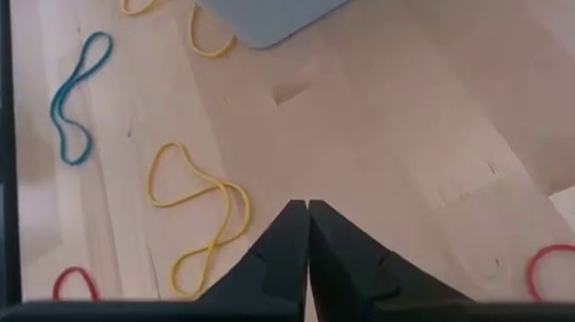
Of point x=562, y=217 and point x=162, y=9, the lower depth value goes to point x=562, y=217.
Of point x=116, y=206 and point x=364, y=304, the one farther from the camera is point x=116, y=206.
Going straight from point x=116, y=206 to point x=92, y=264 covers 4.2 cm.
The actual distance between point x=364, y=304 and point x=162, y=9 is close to 32.2 cm.
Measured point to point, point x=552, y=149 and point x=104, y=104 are 29.9 cm apart.
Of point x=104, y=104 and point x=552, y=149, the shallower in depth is point x=552, y=149.
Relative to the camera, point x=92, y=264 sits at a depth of 26.7 cm.
